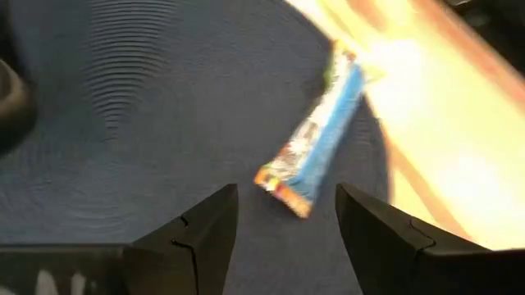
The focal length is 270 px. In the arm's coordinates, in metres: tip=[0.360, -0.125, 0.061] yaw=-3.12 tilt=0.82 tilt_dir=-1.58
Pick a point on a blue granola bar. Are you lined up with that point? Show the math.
Blue granola bar: pixel (316, 135)
Spot straight below the gripper: (277, 227)
Error right in the picture ≈ 0.024 m
Error up in the picture ≈ 0.054 m
Picture right, in the arm's axes = (cos(yaw), sin(yaw)) = (cos(-3.12), sin(-3.12)) = (-1.000, -0.022)
Picture up, in the arm's axes = (-sin(yaw), cos(yaw)) = (0.022, -1.000)
Move = error right * picture right + error up * picture up = 0.024 * (-1.000, -0.022) + 0.054 * (0.022, -1.000) = (-0.023, -0.055) m
Target = tip + move = (0.360, -0.125) + (-0.023, -0.055) = (0.337, -0.180) m
Distance to move = sqrt((-0.023)^2 + (-0.055)^2) = 0.060 m
Lined up (within 0.02 m)? 0.060 >= 0.02, so no
